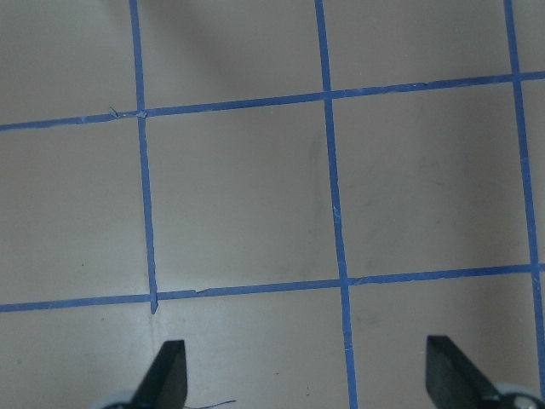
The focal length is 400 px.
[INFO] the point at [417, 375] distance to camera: 498 mm
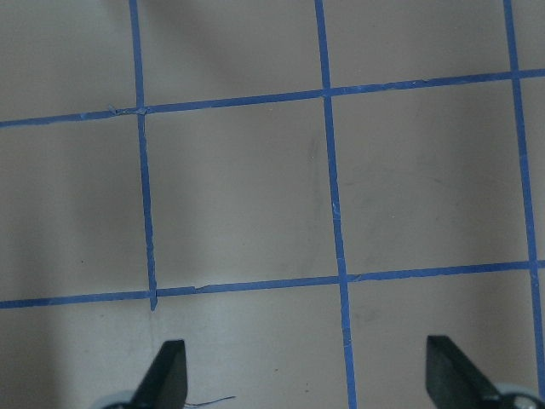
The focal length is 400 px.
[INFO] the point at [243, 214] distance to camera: 512 mm
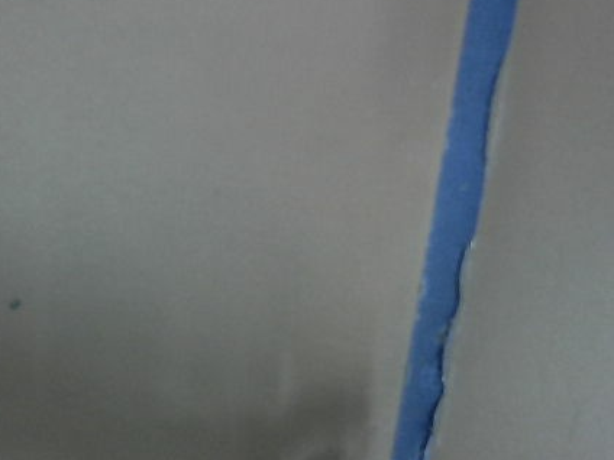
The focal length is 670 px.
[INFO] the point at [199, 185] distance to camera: 143 mm
